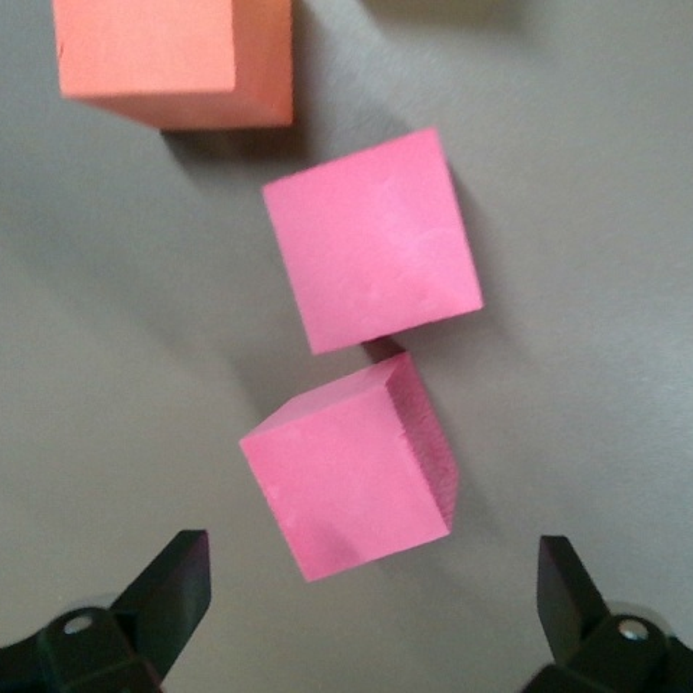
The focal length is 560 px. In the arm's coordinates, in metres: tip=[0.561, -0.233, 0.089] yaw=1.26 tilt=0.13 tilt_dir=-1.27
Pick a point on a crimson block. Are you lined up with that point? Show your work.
Crimson block: pixel (350, 484)
Spot straight below the gripper: (393, 508)
Gap right in the picture ~ -0.015 m
Gap up in the picture ~ 0.009 m
Picture right, in the arm's axes = (cos(yaw), sin(yaw)) = (cos(1.26), sin(1.26)) = (0.306, 0.952)
Picture up, in the arm's axes = (-sin(yaw), cos(yaw)) = (-0.952, 0.306)
Move = gap right * picture right + gap up * picture up = -0.015 * (0.306, 0.952) + 0.009 * (-0.952, 0.306) = (-0.013, -0.012) m
New position = tip + move = (0.561, -0.233) + (-0.013, -0.012) = (0.548, -0.245) m
Length of the move = sqrt((-0.013)**2 + (-0.012)**2) = 0.018 m
Lined up (within 0.02 m)? 0.018 < 0.02, so yes
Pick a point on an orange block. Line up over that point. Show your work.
Orange block: pixel (173, 57)
Spot straight below the gripper: (393, 508)
Gap right in the picture ~ -0.068 m
Gap up in the picture ~ 0.156 m
Picture right, in the arm's axes = (cos(yaw), sin(yaw)) = (cos(1.26), sin(1.26)) = (0.306, 0.952)
Picture up, in the arm's axes = (-sin(yaw), cos(yaw)) = (-0.952, 0.306)
Move = gap right * picture right + gap up * picture up = -0.068 * (0.306, 0.952) + 0.156 * (-0.952, 0.306) = (-0.169, -0.017) m
New position = tip + move = (0.561, -0.233) + (-0.169, -0.017) = (0.392, -0.250) m
Length of the move = sqrt((-0.169)**2 + (-0.017)**2) = 0.170 m
Lined up already (within 0.02 m)? 0.170 >= 0.02, so no
